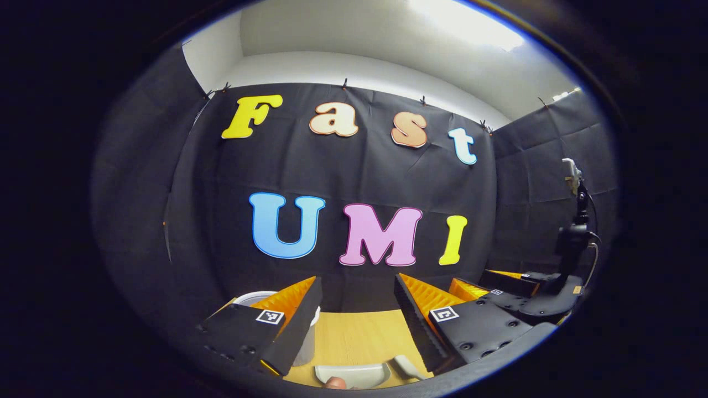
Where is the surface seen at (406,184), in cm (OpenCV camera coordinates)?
(19.6, -7.3, 62.3)

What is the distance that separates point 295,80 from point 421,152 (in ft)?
2.503

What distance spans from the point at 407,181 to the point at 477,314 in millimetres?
609

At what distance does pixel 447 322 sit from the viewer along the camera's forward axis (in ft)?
0.167

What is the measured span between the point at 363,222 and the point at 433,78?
0.968m

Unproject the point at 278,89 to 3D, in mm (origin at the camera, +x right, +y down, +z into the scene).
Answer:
(-364, -626, 636)

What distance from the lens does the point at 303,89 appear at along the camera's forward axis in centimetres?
64.9

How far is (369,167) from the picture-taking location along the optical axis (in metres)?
0.611

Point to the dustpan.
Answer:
(351,374)

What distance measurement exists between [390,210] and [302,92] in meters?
0.716

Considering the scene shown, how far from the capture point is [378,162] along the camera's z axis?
61.7 cm

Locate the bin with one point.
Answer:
(252, 298)

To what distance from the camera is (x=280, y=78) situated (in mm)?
672

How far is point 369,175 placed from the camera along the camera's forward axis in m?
0.610

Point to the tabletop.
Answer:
(359, 336)

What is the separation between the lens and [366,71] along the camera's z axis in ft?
2.477

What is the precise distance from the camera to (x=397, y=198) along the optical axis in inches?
24.36
